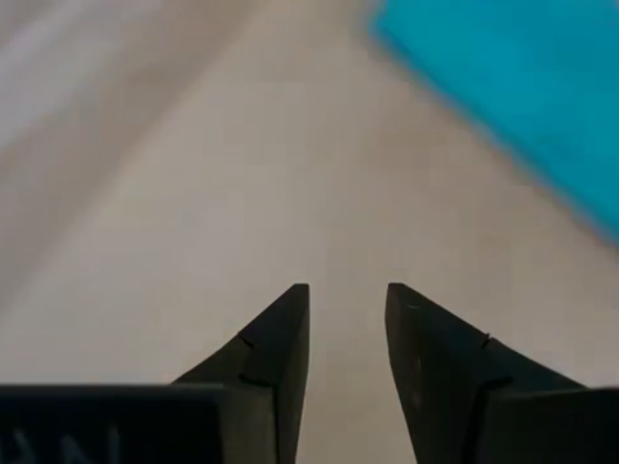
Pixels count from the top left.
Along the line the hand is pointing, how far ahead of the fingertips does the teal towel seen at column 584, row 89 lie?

0.170 m

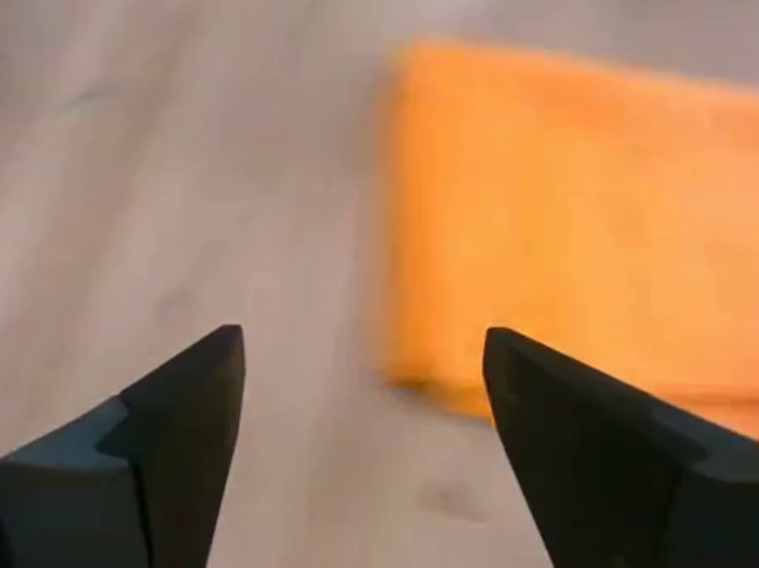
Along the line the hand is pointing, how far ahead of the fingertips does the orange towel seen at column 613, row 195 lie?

0.126 m

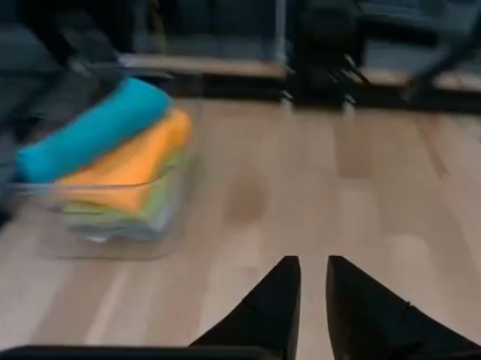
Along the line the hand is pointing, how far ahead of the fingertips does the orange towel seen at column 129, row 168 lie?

0.271 m

